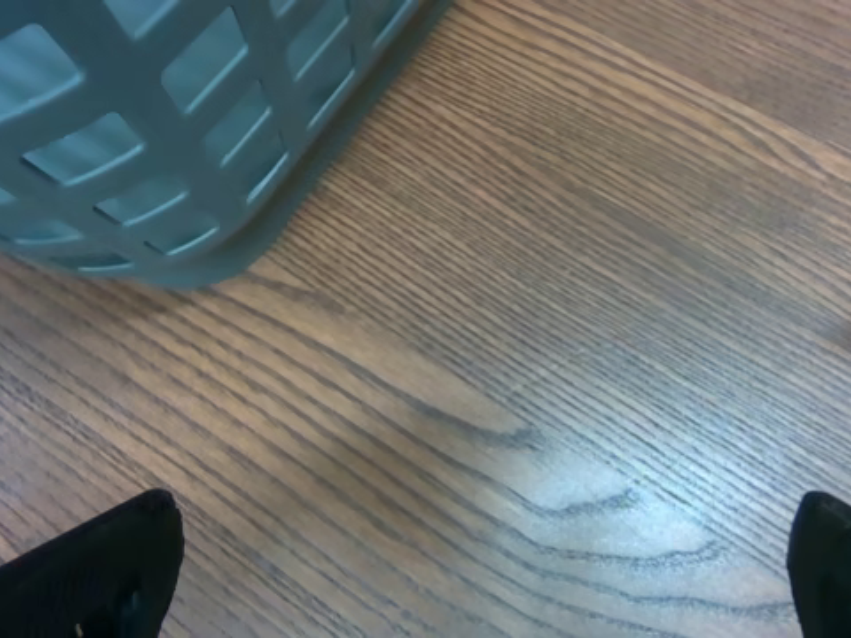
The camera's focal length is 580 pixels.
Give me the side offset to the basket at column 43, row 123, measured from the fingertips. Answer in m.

0.077 to the left

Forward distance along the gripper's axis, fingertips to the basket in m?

0.037

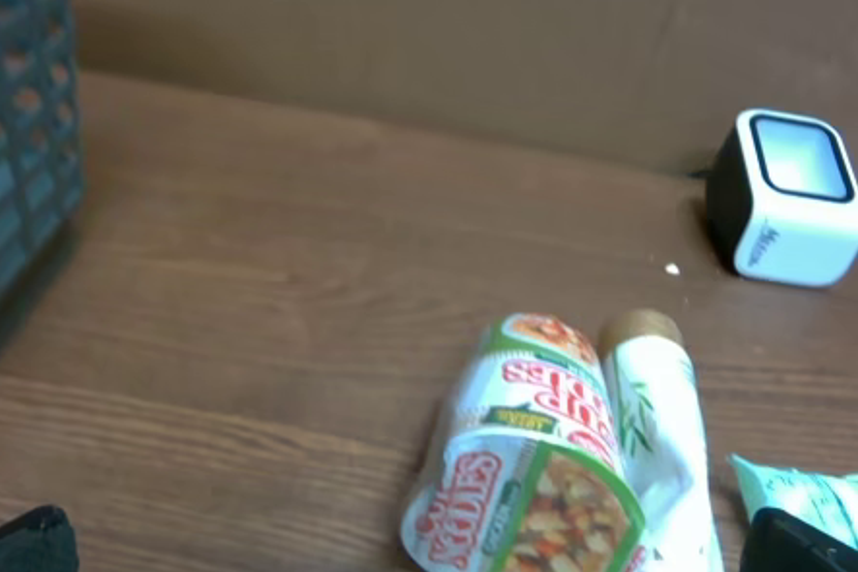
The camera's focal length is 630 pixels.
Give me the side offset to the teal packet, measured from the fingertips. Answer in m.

0.204 to the right

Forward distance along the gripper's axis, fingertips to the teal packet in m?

0.147

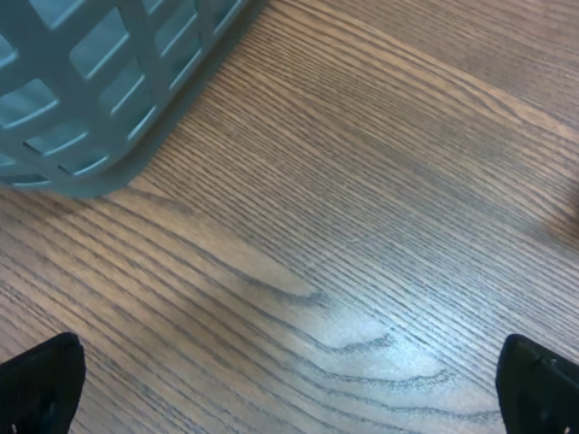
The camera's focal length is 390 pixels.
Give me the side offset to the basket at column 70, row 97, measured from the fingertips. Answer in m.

0.068 to the left

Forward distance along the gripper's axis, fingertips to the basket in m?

0.057

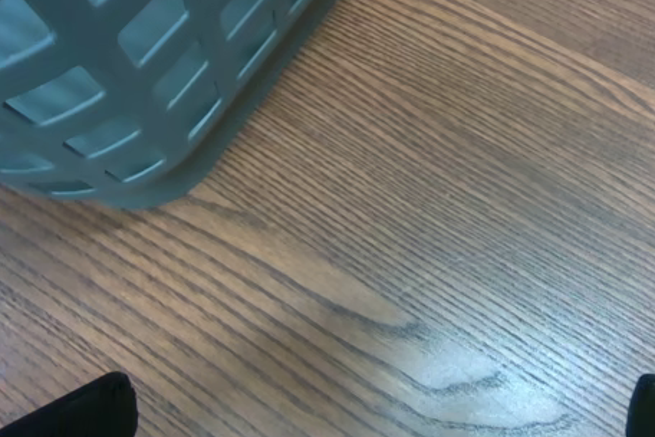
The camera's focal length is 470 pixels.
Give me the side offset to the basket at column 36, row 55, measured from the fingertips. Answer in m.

0.073 to the left

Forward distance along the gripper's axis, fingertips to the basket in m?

0.036

